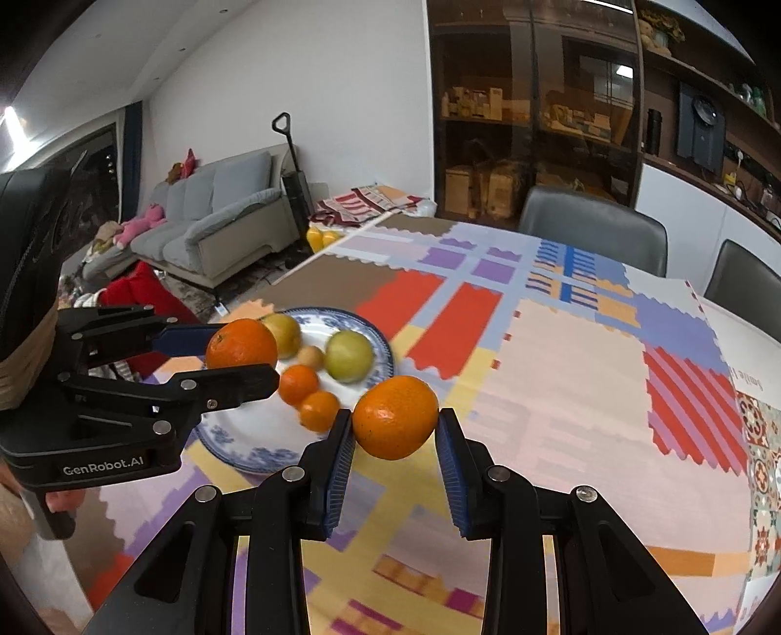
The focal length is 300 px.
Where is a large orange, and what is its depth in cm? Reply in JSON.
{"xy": [394, 417], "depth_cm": 10.2}
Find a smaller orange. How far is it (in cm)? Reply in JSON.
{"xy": [318, 411], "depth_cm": 23.3}
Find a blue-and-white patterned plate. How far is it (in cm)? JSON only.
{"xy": [258, 437], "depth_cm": 23.7}
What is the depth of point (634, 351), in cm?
29.5
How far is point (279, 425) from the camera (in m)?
0.248
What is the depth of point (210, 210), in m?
2.132
